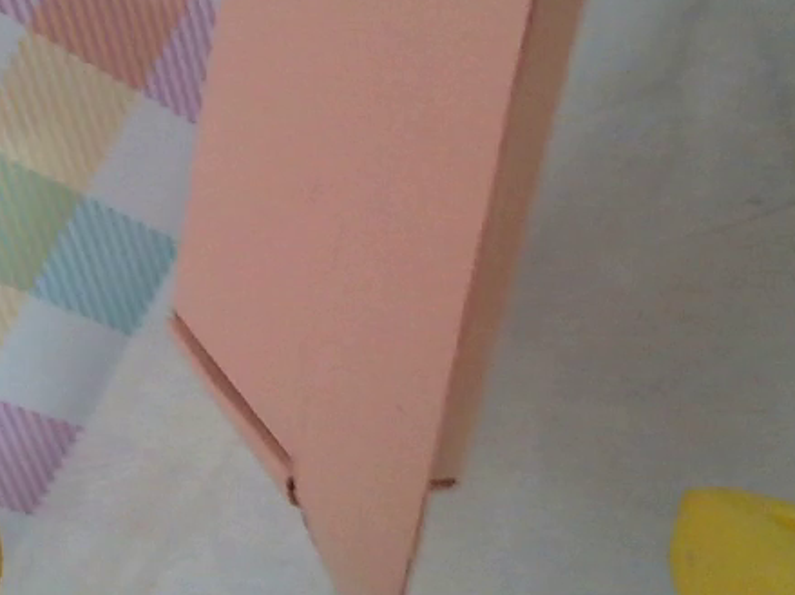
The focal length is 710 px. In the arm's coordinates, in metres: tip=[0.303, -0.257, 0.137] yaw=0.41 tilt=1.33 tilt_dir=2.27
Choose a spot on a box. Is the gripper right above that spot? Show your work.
Box: pixel (373, 170)
Spot straight below the gripper: (423, 561)
Error right in the picture ≈ 0.015 m, after correcting for the viewing angle (in raw pixels, the point is left of the landing spot)
Error up in the picture ≈ 0.055 m
Picture right, in the arm's axes = (cos(yaw), sin(yaw)) = (cos(0.41), sin(0.41)) = (0.917, 0.399)
Picture up, in the arm's axes = (-sin(yaw), cos(yaw)) = (-0.399, 0.917)
Move = error right × picture right + error up × picture up = 0.015 × (0.917, 0.399) + 0.055 × (-0.399, 0.917) = (-0.008, 0.056) m
New position = tip + move = (0.303, -0.257) + (-0.008, 0.056) = (0.295, -0.201) m
Distance to move = √((-0.008)² + 0.056²) = 0.057 m
Lined up (within 0.02 m)? 0.057 ≥ 0.02, so no
